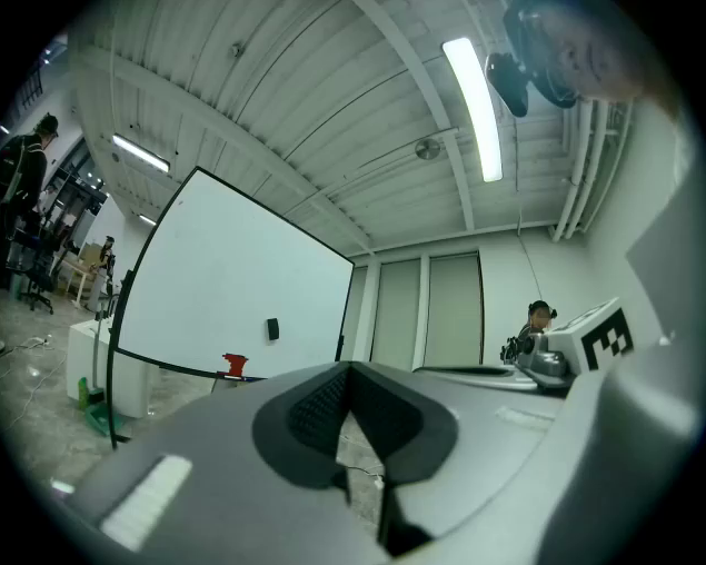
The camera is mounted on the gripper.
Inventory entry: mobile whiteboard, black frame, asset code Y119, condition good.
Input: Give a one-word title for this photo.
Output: Workshop
Input: Of the spot at (x=256, y=307) and the spot at (x=407, y=224), which is a longer way from the camera?
Output: The spot at (x=407, y=224).
Input: Can you measure the eraser at (x=272, y=329) to the spot at (x=267, y=231)? Round it.
Output: ~45 centimetres.
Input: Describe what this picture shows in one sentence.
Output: A fisheye view past a gripper's dark jaws shows a workshop-like room with a large whiteboard, a few people and bright ceiling lights.
Input: Could you estimate how much farther the spot at (x=393, y=347) is from the camera than the spot at (x=267, y=231)? Round it.
Output: ~136 centimetres.
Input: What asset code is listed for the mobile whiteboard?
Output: Asset code Y119
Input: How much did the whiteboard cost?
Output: The photo can't tell us what the whiteboard cost.
Input: depth check: the eraser at (x=272, y=329) beyond the spot at (x=249, y=184)?
Output: No.
